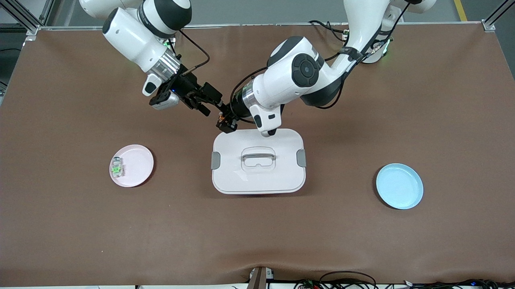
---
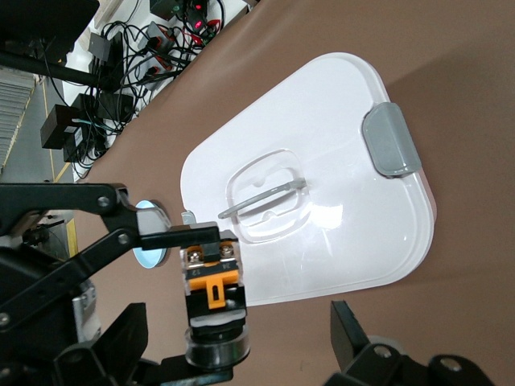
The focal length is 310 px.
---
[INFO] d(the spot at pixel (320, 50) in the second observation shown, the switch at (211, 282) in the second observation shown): 43.7 centimeters
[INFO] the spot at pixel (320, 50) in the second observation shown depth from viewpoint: 48.6 centimeters
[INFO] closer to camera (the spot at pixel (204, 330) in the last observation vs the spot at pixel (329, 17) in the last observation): the spot at pixel (204, 330) in the last observation
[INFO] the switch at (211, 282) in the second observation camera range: 16.8 centimeters
